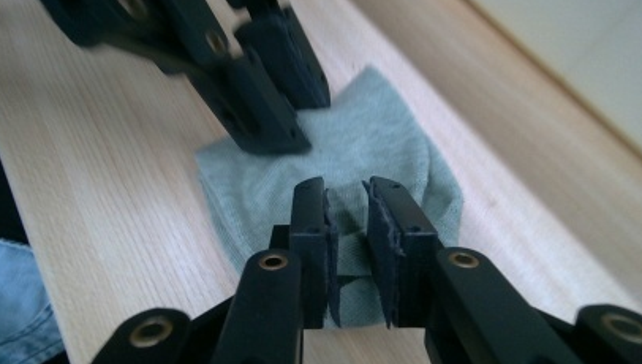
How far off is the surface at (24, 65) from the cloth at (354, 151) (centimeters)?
16.7
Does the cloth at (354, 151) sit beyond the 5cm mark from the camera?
yes
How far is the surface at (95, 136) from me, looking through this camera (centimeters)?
14.8
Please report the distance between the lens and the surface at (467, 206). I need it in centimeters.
13.2
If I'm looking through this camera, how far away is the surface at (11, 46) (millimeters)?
167
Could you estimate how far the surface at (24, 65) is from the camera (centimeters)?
16.3
